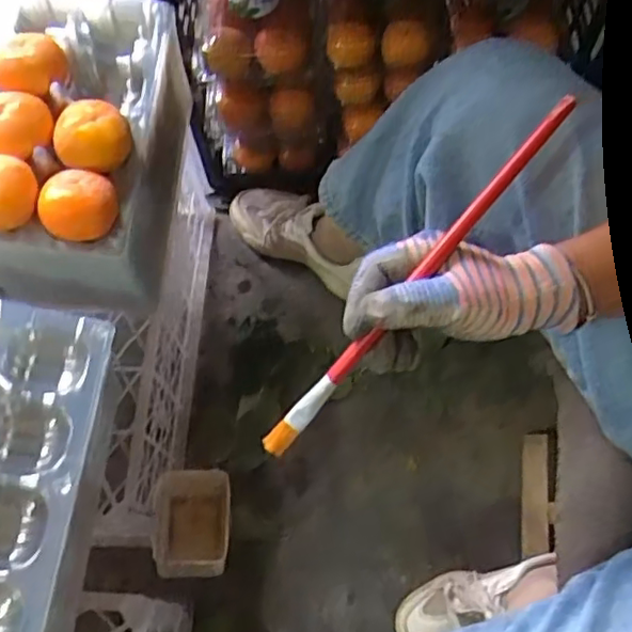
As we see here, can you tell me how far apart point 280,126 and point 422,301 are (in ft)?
1.635

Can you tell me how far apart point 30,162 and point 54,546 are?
0.961 ft

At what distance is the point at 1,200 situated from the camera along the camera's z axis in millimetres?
497

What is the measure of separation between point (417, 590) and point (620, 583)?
285 millimetres

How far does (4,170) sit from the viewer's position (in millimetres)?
496

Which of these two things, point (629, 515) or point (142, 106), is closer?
point (629, 515)

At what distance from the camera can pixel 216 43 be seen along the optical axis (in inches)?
29.32

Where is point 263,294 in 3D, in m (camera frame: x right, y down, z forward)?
(-0.068, -0.028, 0.839)

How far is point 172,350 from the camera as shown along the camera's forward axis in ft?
2.393

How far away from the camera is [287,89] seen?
75.7cm

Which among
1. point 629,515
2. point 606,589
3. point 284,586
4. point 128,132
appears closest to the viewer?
point 606,589

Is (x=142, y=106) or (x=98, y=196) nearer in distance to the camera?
(x=98, y=196)

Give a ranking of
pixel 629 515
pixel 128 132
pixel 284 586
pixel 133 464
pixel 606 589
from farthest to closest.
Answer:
pixel 284 586 → pixel 133 464 → pixel 128 132 → pixel 629 515 → pixel 606 589

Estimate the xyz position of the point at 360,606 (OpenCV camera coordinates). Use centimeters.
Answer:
(4.8, 31.4, 70.4)

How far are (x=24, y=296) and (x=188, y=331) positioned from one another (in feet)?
0.701

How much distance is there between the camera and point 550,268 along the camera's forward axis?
15.70 inches

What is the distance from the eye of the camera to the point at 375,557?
2.380 feet

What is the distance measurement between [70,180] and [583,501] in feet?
1.564

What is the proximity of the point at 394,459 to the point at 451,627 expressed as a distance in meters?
0.191

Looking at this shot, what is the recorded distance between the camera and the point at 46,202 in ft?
1.657

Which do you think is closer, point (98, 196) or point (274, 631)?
point (98, 196)

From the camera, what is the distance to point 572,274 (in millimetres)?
392

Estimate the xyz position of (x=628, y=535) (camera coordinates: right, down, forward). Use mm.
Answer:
(237, 166, 495)
